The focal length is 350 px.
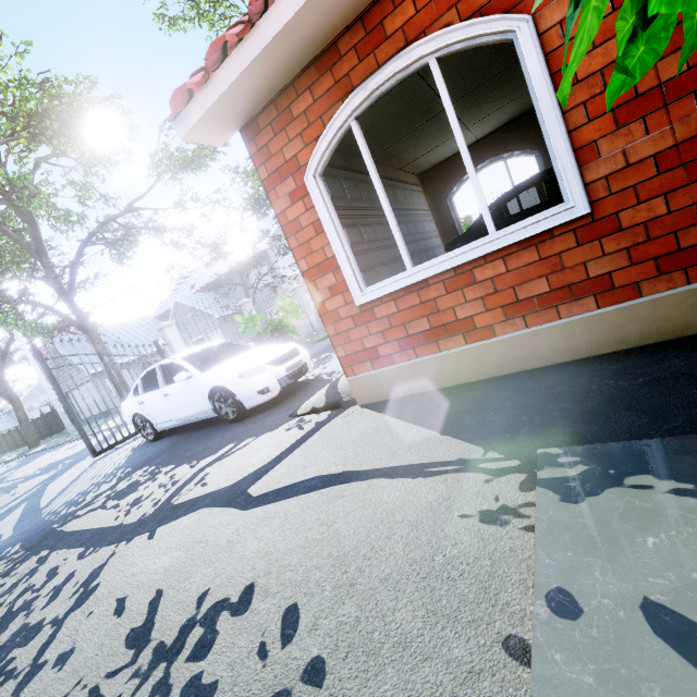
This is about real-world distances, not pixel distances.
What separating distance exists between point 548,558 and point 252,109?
3.96 m

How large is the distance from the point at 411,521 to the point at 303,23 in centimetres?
343

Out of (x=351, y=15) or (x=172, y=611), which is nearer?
(x=172, y=611)

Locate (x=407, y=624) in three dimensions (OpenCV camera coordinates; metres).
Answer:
(0.22, 1.00, 1.26)

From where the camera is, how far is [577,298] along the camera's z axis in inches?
104

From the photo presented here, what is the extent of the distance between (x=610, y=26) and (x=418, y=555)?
319cm

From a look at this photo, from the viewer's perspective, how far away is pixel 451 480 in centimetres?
196

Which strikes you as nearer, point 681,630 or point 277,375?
point 681,630

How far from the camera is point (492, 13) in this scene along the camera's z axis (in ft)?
7.68

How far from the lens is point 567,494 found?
1.33 meters

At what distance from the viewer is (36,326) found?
12.2 m

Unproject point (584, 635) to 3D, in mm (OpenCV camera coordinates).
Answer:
(599, 729, 885)

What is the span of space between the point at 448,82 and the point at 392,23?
7.33 feet

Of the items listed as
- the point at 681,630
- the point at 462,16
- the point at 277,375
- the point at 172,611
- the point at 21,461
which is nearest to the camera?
the point at 681,630

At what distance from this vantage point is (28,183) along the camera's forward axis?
10734 mm

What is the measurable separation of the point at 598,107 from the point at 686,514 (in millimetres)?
2451

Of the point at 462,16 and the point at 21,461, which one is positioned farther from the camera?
the point at 21,461

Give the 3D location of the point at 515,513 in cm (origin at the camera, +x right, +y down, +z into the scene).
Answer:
(74, 73, 155)

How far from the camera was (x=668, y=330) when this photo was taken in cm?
245

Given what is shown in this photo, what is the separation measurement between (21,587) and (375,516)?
3304 millimetres

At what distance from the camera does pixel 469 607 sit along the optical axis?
123 centimetres

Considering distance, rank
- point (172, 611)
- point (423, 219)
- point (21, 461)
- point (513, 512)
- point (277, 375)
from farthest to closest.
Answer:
1. point (21, 461)
2. point (423, 219)
3. point (277, 375)
4. point (172, 611)
5. point (513, 512)

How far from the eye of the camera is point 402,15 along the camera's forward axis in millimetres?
2580
